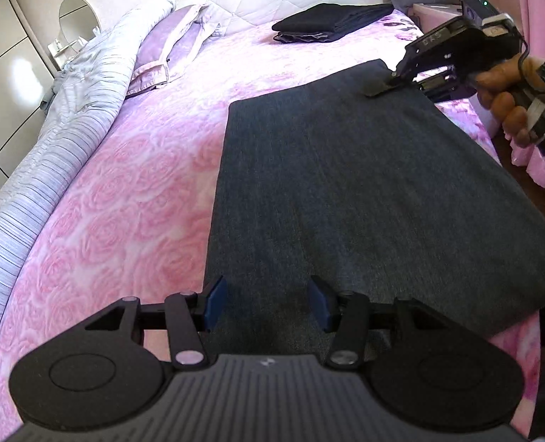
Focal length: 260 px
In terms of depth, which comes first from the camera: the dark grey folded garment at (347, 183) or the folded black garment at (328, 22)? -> The dark grey folded garment, it seems.
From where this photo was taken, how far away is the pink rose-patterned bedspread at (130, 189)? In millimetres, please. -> Estimated at 385 millimetres.
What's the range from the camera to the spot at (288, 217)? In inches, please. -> It's 7.4 inches away.
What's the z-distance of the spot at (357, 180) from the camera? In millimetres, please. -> 192 millimetres, roughly.
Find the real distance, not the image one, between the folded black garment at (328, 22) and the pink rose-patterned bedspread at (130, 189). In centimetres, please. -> Approximately 57.4 centimetres.
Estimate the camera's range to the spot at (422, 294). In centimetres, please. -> Its depth is about 12.9 centimetres.
